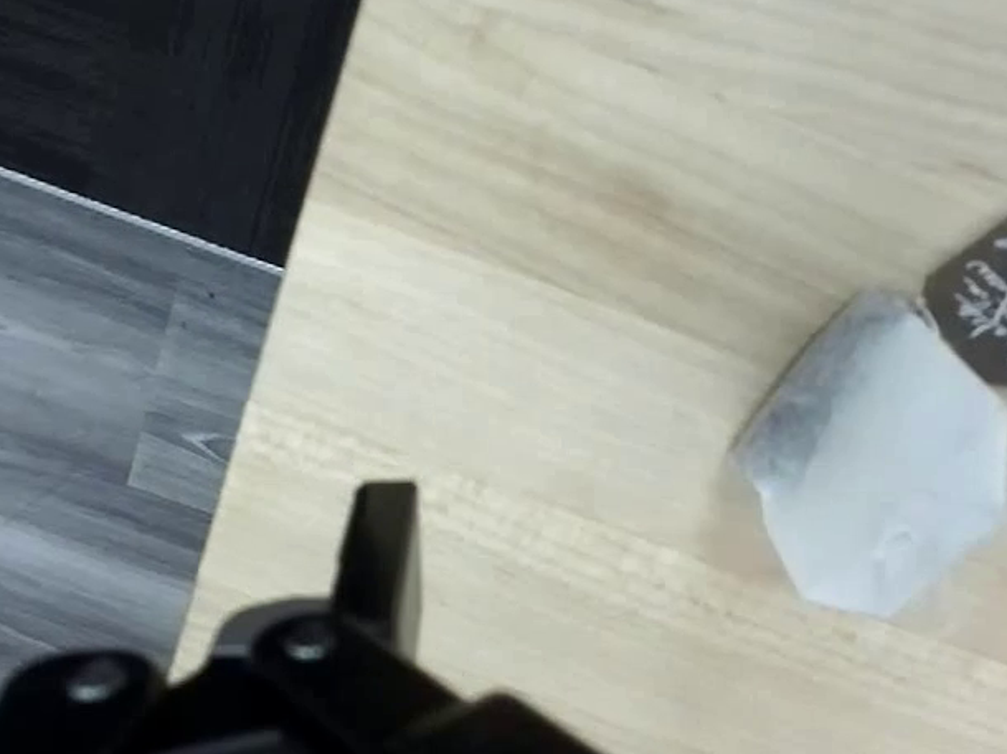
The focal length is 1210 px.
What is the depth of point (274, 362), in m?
0.23
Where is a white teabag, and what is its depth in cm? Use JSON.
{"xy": [870, 446], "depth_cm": 19.1}
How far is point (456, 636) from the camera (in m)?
0.25
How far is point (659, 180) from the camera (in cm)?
21.7
